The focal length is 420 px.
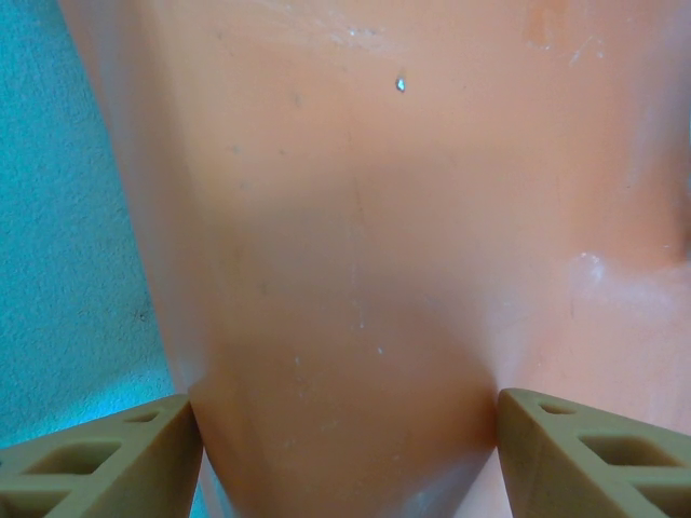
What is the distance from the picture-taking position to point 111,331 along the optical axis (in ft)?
0.353

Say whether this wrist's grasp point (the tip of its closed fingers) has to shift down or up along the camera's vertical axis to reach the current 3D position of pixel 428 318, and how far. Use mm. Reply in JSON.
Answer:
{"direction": "up", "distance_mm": 22}

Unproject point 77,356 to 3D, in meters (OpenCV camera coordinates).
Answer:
(-0.066, 0.025, 0.104)

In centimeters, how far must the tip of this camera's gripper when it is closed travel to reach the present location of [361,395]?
1.9

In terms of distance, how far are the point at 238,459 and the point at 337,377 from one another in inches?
0.90

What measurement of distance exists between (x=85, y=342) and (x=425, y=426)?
0.277ft

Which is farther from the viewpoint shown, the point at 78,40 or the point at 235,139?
the point at 78,40

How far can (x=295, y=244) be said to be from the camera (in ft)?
0.227

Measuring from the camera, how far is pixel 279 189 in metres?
0.067

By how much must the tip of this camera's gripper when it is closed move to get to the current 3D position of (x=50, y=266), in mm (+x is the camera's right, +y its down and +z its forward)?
(-70, -32, 6)

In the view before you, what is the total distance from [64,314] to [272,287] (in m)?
0.066

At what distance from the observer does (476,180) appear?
0.083m

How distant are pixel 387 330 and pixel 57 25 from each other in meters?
0.103

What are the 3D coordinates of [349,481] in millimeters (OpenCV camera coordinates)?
(2, 42, 78)

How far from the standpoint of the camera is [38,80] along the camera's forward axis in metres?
0.096

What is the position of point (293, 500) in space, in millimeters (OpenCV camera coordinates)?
(-9, 44, 75)

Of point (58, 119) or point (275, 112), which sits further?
point (58, 119)

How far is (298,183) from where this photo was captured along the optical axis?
0.068 m

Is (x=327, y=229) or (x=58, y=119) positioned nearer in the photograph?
(x=327, y=229)

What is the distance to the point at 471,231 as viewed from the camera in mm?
83

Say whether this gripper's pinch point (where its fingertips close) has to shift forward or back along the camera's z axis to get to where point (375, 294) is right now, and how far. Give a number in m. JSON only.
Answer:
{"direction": "back", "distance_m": 0.018}

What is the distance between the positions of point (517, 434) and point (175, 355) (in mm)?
84

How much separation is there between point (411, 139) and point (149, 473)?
2.89 inches

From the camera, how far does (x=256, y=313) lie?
0.225 ft

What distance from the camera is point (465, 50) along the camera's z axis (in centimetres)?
7.8
